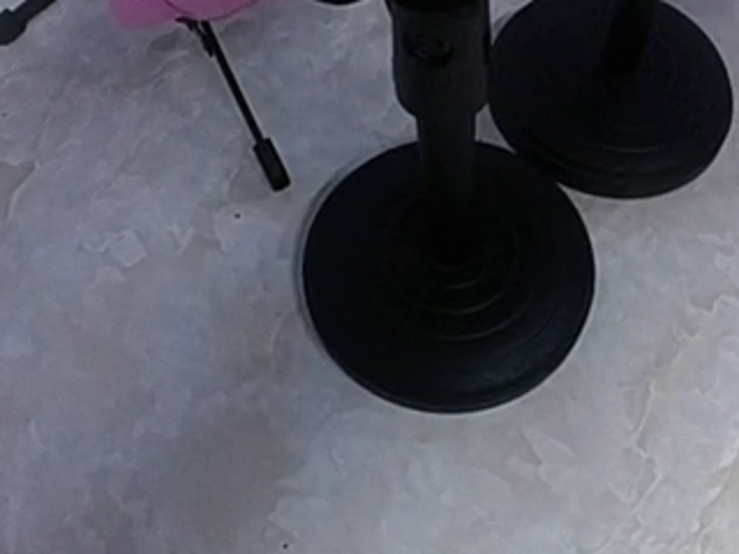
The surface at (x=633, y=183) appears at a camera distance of 323 mm.
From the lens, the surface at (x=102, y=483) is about 293 mm away.
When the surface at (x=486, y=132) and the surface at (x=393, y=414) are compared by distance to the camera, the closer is the surface at (x=393, y=414).
